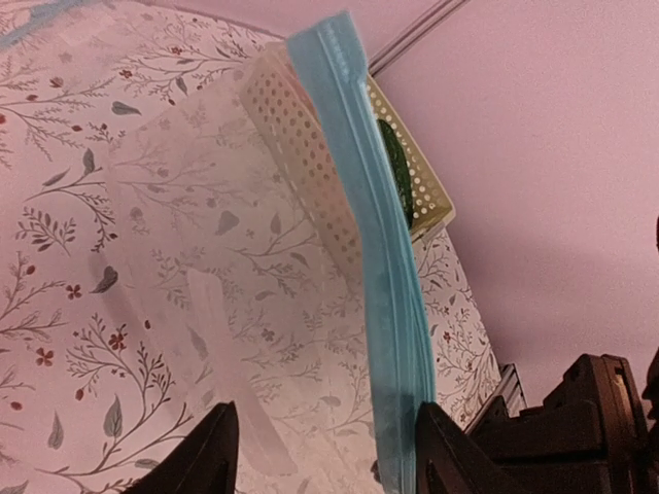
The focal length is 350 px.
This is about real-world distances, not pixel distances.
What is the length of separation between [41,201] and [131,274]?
0.099 meters

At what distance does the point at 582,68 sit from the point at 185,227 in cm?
68.4

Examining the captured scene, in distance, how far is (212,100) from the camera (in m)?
0.382

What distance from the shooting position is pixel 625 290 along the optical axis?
0.466 metres

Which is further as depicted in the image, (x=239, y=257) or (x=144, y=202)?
(x=239, y=257)

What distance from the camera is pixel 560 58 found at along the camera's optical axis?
0.490 meters

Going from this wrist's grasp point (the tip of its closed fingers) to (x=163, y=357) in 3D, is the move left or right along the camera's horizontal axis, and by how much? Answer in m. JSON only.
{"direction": "left", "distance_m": 0.126}

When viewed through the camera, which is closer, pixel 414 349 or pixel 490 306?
pixel 414 349

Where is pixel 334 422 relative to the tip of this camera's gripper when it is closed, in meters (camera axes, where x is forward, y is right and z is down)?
(0.222, 0.007, 0.126)

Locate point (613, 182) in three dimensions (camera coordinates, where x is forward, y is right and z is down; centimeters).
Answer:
(46.4, 49.8, -10.3)

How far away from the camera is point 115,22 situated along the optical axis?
323mm

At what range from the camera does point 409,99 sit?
732 millimetres

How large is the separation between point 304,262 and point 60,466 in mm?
300

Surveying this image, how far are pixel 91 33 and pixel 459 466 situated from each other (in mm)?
479

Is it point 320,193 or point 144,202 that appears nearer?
point 144,202

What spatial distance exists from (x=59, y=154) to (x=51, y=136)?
0.022 meters

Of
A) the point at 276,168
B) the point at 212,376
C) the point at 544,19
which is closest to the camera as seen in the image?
the point at 212,376

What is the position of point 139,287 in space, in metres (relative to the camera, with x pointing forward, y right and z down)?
(0.251, -0.148, 0.036)

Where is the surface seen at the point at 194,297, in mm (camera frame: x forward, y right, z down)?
(280, -111, 47)

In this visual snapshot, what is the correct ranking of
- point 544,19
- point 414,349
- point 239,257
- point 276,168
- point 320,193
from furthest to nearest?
point 544,19 → point 276,168 → point 320,193 → point 239,257 → point 414,349

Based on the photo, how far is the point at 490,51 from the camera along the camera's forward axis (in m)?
0.584

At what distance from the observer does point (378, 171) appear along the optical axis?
0.096 m

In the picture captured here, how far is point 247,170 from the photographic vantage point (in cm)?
37.6

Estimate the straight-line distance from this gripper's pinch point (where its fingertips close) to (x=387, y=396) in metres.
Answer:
0.019

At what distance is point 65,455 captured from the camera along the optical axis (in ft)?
0.529

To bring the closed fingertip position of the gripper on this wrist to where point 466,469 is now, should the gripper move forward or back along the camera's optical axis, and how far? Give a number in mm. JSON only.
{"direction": "back", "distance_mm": 35}

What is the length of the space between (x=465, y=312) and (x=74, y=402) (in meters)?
0.570
